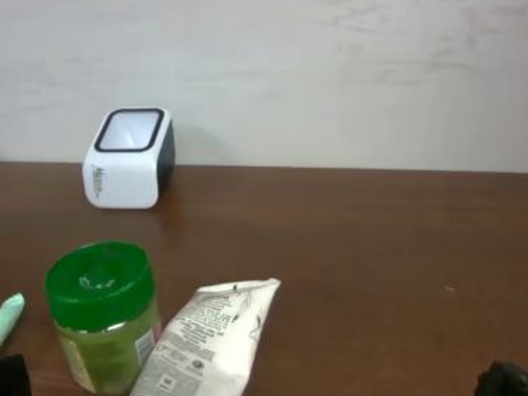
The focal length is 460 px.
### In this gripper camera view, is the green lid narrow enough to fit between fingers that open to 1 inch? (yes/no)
no

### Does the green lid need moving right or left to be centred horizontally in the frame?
right

